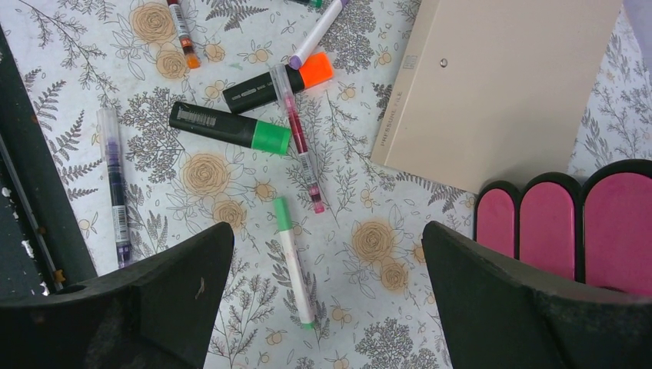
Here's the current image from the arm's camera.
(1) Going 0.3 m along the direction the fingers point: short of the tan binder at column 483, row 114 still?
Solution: no
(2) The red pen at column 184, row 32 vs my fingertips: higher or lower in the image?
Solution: higher
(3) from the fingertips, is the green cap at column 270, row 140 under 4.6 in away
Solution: no
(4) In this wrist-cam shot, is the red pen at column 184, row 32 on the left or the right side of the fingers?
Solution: left
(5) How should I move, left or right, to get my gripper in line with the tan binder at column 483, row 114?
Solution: right
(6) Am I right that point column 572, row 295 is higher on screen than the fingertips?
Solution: no
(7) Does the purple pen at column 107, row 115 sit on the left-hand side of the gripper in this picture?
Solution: yes
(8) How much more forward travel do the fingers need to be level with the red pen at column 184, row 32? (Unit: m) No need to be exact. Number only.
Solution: 0.22
